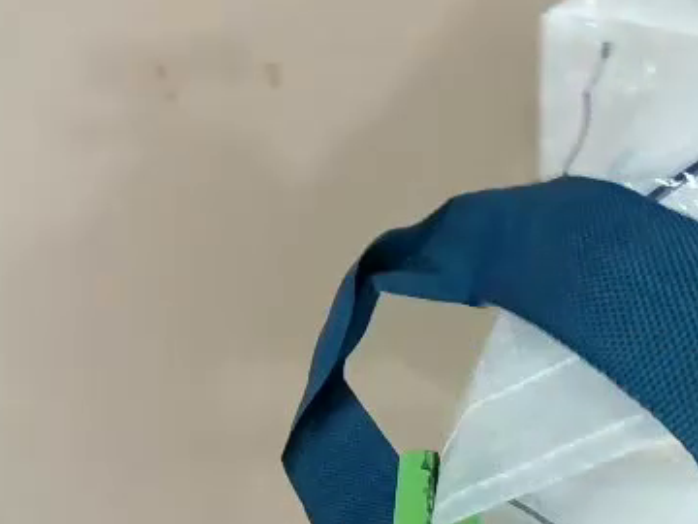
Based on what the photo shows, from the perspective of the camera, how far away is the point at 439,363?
38.7 cm

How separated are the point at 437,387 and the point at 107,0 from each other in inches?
11.02

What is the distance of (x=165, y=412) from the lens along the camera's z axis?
0.396 metres

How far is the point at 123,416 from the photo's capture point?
39.7cm

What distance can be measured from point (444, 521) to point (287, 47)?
0.932 ft

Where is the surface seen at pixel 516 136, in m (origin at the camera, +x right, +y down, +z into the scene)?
(0.087, -0.066, 0.359)

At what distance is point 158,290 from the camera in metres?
0.380

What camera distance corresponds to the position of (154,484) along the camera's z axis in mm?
407

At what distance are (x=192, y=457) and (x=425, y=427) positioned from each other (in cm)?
13.9

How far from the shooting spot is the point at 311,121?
358 mm

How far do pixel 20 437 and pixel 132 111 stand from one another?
0.214 m

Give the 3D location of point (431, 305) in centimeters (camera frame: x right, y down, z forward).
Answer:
(4.4, 2.4, 37.9)

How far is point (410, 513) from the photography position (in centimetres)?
11.9

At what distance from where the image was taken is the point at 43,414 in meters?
0.398

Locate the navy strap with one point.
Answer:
[592,295]
